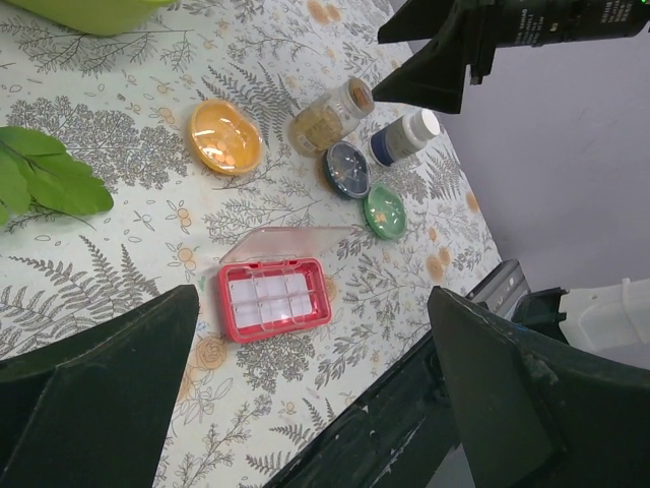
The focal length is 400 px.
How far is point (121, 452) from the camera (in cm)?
9.4
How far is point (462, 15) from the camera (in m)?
0.27
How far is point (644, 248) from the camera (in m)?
0.64
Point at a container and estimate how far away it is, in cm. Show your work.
Position in the image: (339, 109)
Opposite edges: (295, 147), (368, 88)
Size in pixels = sqrt((368 - 295)^2 + (147 - 88)^2) = 94 px
True size ≈ 10.0 cm
Depth = focal length * true size / size in pixels = 400 * 10.0 / 94 = 42.6 cm
